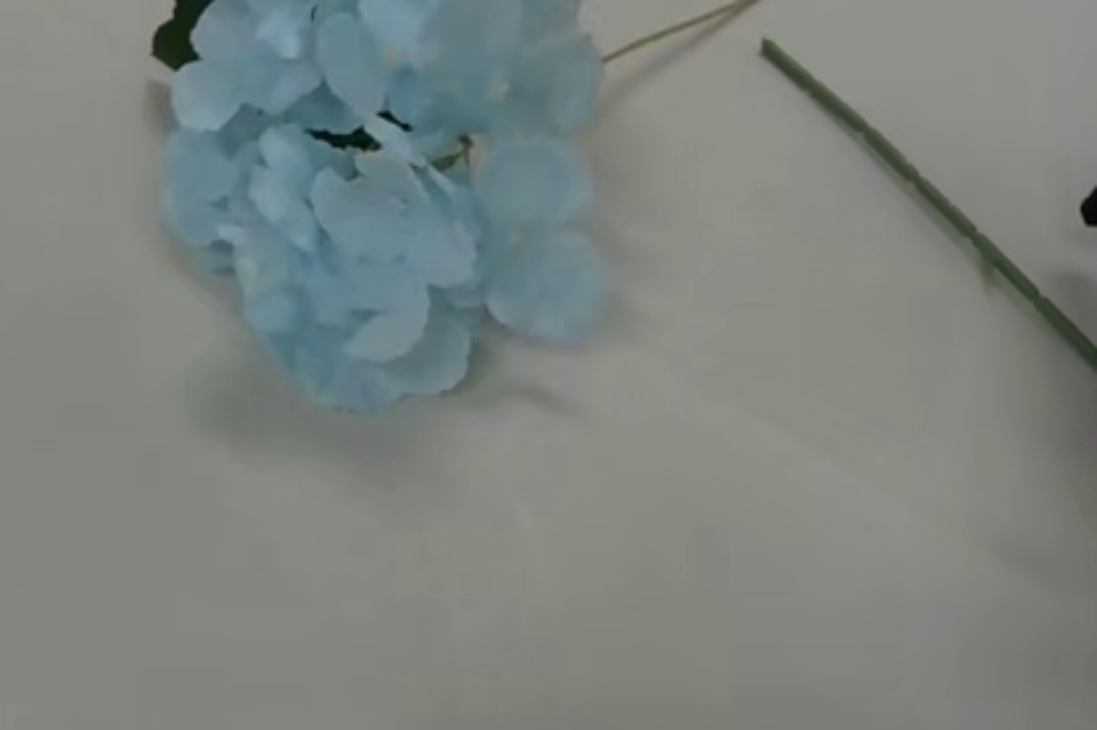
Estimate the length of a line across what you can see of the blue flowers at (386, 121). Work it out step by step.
Physical span ≈ 13.5 cm
Edges: (172, 121), (589, 121)
Span in pixels = 589 − 172 = 417 px
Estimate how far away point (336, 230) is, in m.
0.31
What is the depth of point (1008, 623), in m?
0.33
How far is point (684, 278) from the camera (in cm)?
38.3
